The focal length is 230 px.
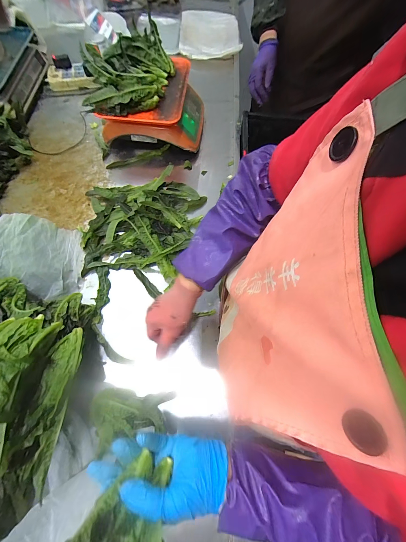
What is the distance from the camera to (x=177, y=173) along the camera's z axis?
717 millimetres

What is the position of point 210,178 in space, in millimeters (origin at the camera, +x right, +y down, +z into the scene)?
(21, -273, 700)

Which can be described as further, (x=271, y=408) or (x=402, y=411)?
(x=271, y=408)

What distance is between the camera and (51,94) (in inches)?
31.49

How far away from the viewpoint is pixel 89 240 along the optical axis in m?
0.598

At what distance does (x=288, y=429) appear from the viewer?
0.186 meters

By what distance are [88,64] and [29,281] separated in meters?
0.554

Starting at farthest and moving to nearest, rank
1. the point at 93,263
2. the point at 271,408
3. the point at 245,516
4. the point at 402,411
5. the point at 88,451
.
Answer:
the point at 93,263
the point at 88,451
the point at 245,516
the point at 271,408
the point at 402,411

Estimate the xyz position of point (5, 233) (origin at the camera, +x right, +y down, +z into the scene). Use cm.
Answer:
(-42.9, -8.2, 50.2)

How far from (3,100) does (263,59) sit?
2.491 ft

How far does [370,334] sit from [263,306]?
0.323 feet

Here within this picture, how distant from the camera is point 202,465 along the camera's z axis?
0.889 ft

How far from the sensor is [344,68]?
0.705 m

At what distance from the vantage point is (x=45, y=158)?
0.711 metres

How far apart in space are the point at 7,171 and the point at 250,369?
0.837 meters

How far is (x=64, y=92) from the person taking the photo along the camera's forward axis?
0.801 m

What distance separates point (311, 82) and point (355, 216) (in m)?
0.809

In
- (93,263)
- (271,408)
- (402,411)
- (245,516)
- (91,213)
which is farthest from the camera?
(91,213)

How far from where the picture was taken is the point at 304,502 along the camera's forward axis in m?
0.244

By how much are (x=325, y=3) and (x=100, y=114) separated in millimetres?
637

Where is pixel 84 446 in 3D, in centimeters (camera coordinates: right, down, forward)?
(-21.0, 31.1, 40.5)

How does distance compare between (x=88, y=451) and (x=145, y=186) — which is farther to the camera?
(x=145, y=186)

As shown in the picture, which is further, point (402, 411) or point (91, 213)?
point (91, 213)
